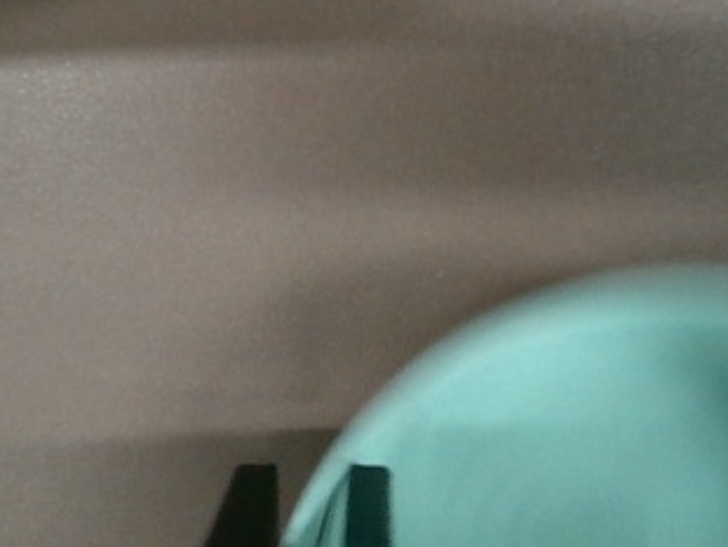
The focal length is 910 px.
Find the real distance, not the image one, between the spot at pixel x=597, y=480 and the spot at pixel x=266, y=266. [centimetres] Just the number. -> 7.1
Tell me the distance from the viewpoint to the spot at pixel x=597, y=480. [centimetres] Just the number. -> 16.7
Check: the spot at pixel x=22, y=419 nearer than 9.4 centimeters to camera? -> no
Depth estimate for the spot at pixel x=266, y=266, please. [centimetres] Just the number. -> 16.7
